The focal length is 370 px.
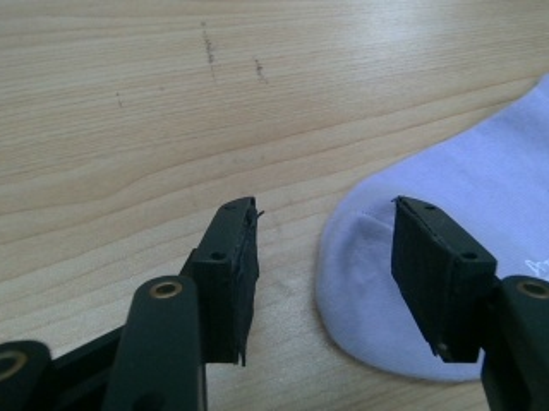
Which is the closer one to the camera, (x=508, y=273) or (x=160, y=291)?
(x=160, y=291)

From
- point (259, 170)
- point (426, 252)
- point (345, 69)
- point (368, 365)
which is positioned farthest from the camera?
point (345, 69)

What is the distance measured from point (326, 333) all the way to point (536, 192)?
0.326 ft

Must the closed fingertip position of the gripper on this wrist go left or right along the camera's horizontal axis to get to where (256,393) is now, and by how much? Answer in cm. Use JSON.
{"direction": "left", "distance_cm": 1.9}

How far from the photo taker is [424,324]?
0.269ft

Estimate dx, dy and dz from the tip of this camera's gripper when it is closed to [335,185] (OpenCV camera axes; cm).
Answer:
(1.1, -1.5, 3.2)

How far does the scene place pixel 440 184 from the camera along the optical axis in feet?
0.466

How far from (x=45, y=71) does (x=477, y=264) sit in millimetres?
191

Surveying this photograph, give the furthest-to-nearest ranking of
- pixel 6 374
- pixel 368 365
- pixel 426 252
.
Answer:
pixel 368 365 > pixel 426 252 > pixel 6 374

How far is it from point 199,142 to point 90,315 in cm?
7.5

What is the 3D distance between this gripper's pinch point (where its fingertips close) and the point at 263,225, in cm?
3.0

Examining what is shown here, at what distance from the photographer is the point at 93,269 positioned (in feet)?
0.426

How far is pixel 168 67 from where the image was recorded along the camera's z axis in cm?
17.4

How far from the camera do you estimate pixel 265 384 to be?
114 millimetres

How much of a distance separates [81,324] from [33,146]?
0.079 metres

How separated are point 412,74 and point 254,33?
0.260 ft

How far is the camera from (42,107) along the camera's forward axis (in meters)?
0.163

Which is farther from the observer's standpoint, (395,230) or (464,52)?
(464,52)

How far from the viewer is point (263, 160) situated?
151 mm

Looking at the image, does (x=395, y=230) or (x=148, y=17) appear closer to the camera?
(x=395, y=230)

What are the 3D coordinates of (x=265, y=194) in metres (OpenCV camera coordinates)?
(-0.003, -0.004, 0.144)

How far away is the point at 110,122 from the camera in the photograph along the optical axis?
159 mm

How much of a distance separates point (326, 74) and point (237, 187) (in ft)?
0.236

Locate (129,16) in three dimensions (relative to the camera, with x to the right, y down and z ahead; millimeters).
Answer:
(-73, -96, 190)

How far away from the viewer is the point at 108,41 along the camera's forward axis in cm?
18.1

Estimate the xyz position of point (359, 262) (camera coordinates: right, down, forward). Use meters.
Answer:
(0.026, 0.017, 0.112)

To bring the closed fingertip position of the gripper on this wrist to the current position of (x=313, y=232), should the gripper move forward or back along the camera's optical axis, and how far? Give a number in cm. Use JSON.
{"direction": "forward", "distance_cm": 2.3}
